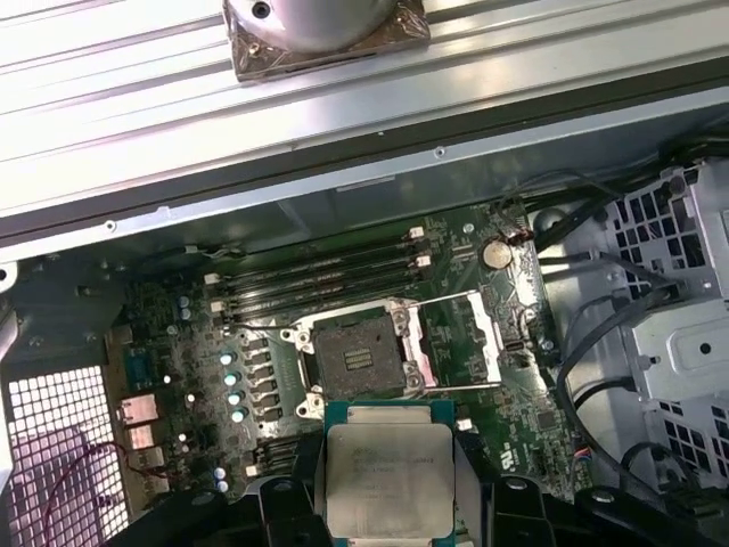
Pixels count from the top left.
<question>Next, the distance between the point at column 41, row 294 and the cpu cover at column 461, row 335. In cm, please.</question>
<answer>Somewhere around 25.4 centimeters.</answer>
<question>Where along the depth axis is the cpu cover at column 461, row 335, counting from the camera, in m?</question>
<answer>About 0.326 meters.</answer>
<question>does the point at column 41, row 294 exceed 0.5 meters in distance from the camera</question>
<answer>no</answer>
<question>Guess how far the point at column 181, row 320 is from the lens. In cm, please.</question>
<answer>Roughly 33.0 centimeters from the viewpoint.</answer>
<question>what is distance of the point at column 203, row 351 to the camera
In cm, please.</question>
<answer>Its depth is about 32.8 centimeters.</answer>
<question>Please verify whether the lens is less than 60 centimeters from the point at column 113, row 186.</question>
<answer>yes</answer>
